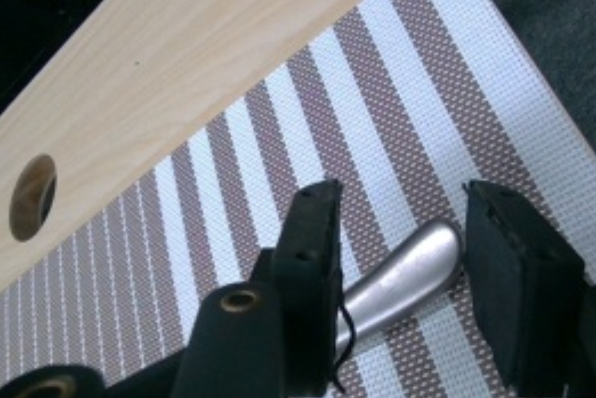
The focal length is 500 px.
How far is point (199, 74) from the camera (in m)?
0.217
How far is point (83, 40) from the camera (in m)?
0.286
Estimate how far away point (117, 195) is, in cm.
23.0
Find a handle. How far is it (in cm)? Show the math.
Location: (409, 268)
Edge pixels: (386, 258), (423, 302)
Size in the image = sqrt((423 - 386)^2 + (302 - 258)^2) = 57 px
True size ≈ 1.5 cm
Distance from the camera = focal length * true size / size in the image = 500 * 1.5 / 57 = 13.2 cm
